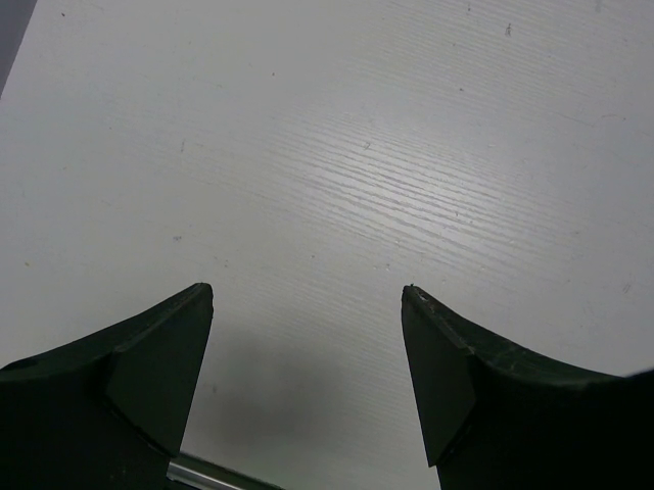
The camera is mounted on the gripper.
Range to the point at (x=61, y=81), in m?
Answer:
0.280m.
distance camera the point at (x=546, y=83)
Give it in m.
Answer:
0.269m.
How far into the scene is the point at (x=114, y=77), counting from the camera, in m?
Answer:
0.278m.
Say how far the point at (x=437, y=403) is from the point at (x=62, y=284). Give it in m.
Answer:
0.270m.
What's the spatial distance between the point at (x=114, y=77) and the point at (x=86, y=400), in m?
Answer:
0.273m.
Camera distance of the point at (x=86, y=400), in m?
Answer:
0.072m.
